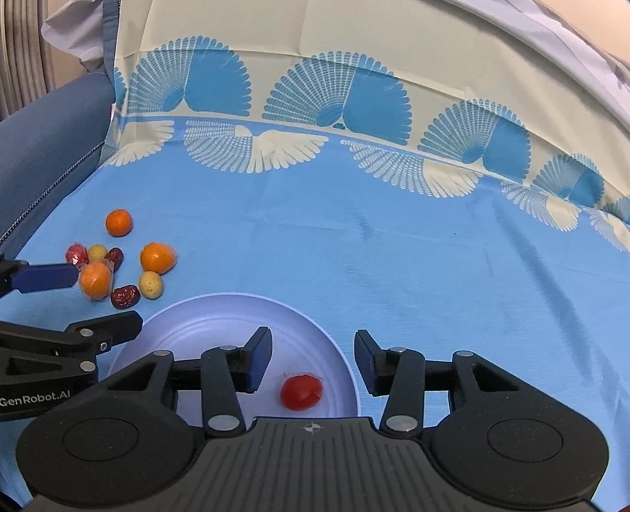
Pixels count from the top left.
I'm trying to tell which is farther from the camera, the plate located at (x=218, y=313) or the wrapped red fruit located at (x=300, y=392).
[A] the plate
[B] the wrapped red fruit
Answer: [A] the plate
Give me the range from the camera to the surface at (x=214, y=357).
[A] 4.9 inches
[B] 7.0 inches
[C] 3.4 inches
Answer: [C] 3.4 inches
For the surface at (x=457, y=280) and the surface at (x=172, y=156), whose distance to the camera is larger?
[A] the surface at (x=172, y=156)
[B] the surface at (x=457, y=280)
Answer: [A] the surface at (x=172, y=156)
